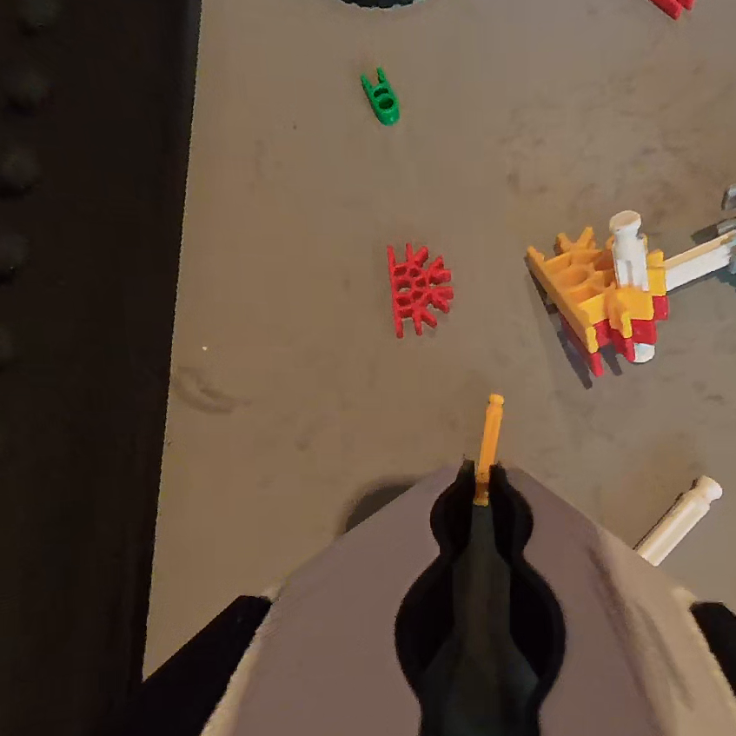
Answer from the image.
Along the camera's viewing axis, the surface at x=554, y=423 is 155 millimetres out.
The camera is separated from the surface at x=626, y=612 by 85 millimetres.
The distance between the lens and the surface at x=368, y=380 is 170 millimetres.
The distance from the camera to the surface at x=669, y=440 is 147 millimetres.
